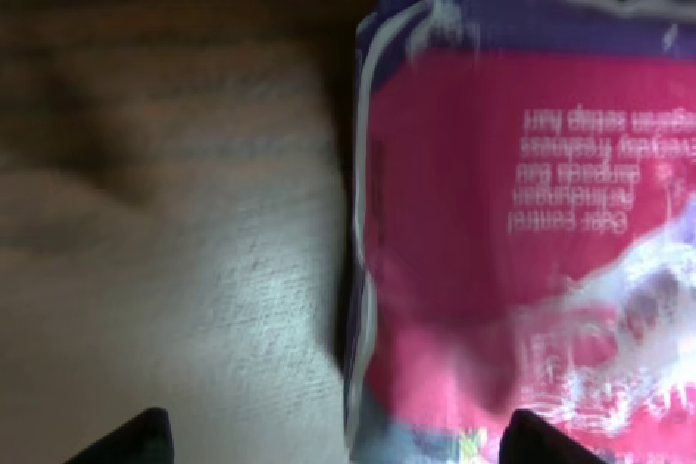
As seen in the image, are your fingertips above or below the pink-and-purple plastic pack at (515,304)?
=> Below.
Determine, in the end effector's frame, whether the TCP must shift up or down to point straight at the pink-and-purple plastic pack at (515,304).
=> Up.
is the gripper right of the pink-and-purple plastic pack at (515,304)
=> No.
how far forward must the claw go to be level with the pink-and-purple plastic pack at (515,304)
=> 0.011 m.
